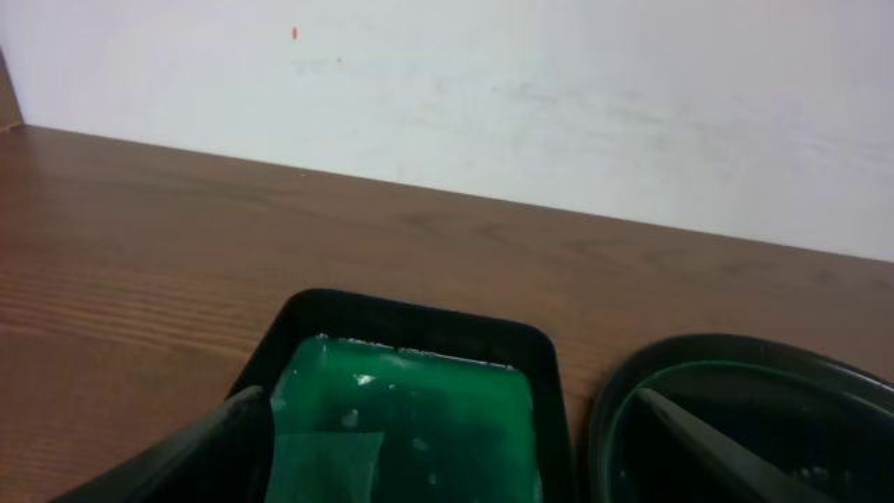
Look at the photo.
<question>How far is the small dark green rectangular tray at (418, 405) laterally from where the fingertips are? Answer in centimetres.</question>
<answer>For the small dark green rectangular tray at (418, 405): 2.0 centimetres to the left.</answer>
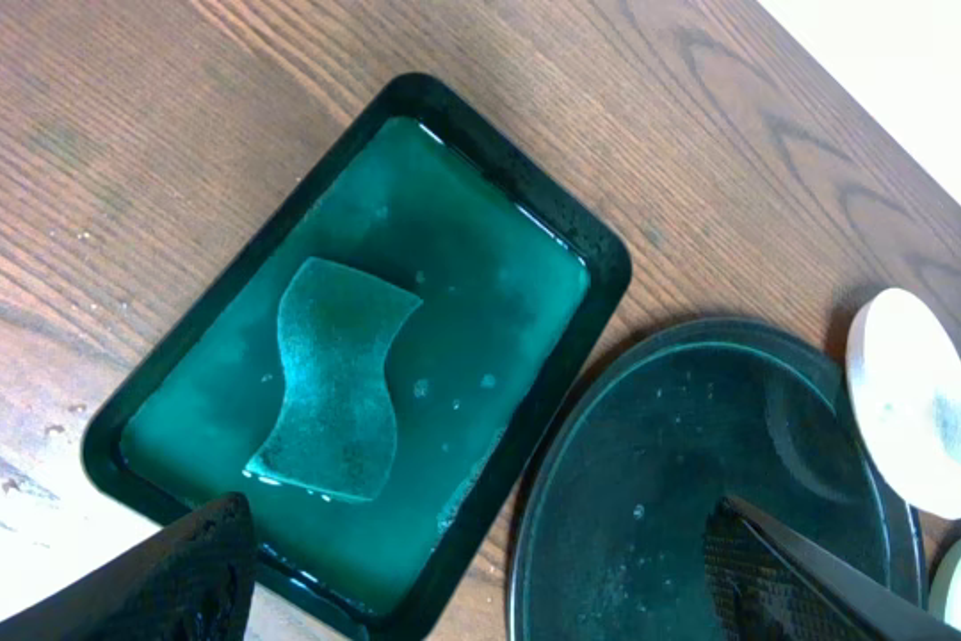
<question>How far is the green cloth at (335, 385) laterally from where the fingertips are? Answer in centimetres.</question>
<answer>For the green cloth at (335, 385): 7.9 centimetres to the left.</answer>
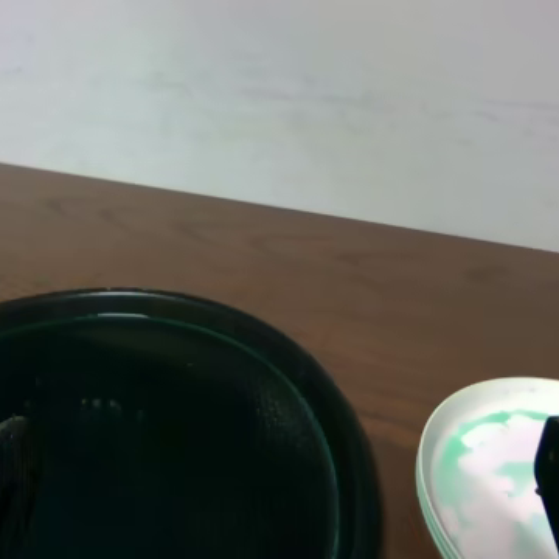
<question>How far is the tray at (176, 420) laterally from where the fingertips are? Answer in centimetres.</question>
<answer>For the tray at (176, 420): 6.7 centimetres to the left.</answer>
